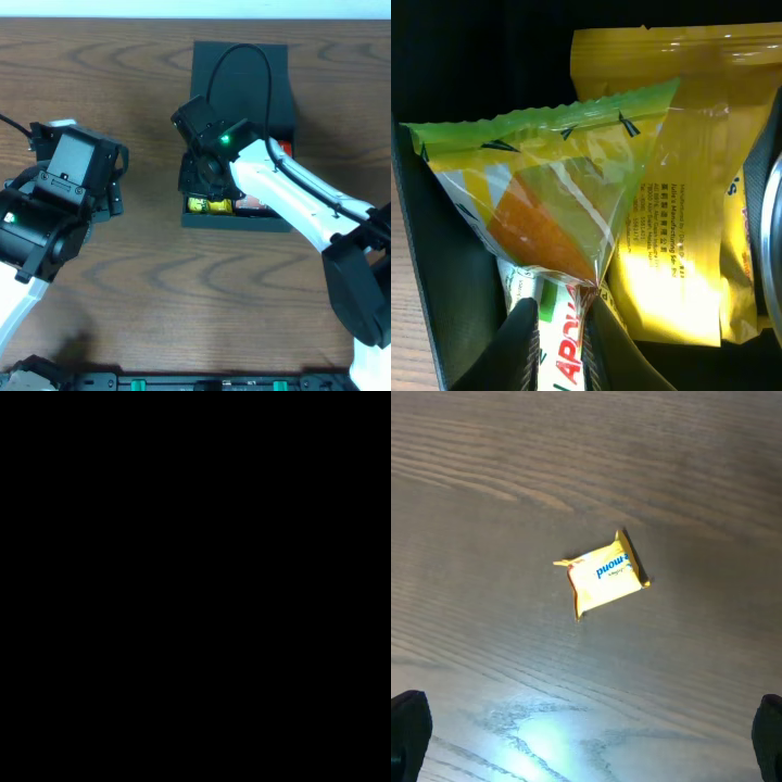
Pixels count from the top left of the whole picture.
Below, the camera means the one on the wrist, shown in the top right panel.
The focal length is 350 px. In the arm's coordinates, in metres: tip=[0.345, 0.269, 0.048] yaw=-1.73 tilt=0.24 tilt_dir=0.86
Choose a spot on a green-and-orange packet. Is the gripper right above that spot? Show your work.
Green-and-orange packet: pixel (548, 186)
Where the gripper would land: (554, 322)
Error right in the image ≈ 0.001 m
Error up in the image ≈ 0.041 m
Image right, in the arm's axes = (cos(yaw), sin(yaw)) = (cos(-1.73), sin(-1.73)) = (-0.159, -0.987)
Image up, in the arm's axes = (-sin(yaw), cos(yaw)) = (0.987, -0.159)
Move = error right × image right + error up × image up = 0.001 × (-0.159, -0.987) + 0.041 × (0.987, -0.159) = (0.040, -0.008) m
Target = tip + move = (0.345, 0.269) + (0.040, -0.008) = (0.385, 0.261) m
Distance to move = √(0.040² + (-0.008)²) = 0.041 m
Lined up (within 0.02 m)? 0.041 ≥ 0.02, so no
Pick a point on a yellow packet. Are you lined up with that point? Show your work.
Yellow packet: pixel (687, 186)
Where the gripper would land: (554, 322)
Error right in the image ≈ 0.033 m
Error up in the image ≈ 0.033 m
Image right, in the arm's axes = (cos(yaw), sin(yaw)) = (cos(-1.73), sin(-1.73)) = (-0.159, -0.987)
Image up, in the arm's axes = (-sin(yaw), cos(yaw)) = (0.987, -0.159)
Move = error right × image right + error up × image up = 0.033 × (-0.159, -0.987) + 0.033 × (0.987, -0.159) = (0.027, -0.038) m
Target = tip + move = (0.345, 0.269) + (0.027, -0.038) = (0.372, 0.231) m
Distance to move = √(0.027² + (-0.038)²) = 0.047 m
Lined up (within 0.02 m)? 0.047 ≥ 0.02, so no
